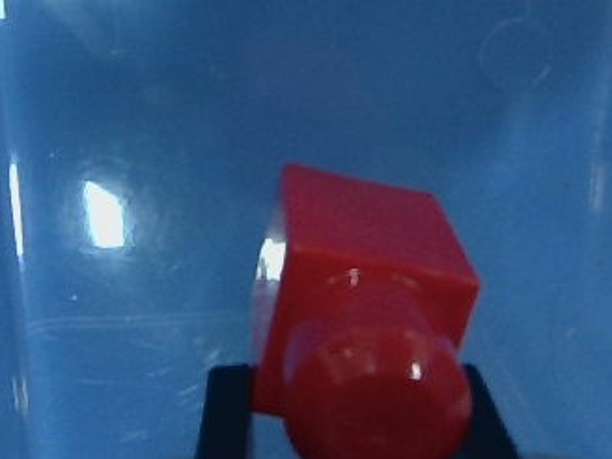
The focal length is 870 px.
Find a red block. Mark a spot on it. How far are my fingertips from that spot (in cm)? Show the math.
Where the fingertips would meet: pixel (342, 418), depth ~ 16.0 cm
Red block: pixel (368, 282), depth ~ 14.6 cm
Forward = object depth - fingertip depth = 14.6 - 16.0 = -1.4 cm
Right of the fingertips ~ 0.3 cm
Down from the fingertips ~ -2.8 cm
Straight-line distance = sqrt(forward**2 + right**2 + down**2) = sqrt((-1.4)**2 + 0.3**2 + (-2.8)**2) = 3.1 cm
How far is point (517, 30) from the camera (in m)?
0.183
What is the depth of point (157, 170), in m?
0.185
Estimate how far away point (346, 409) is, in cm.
13.1
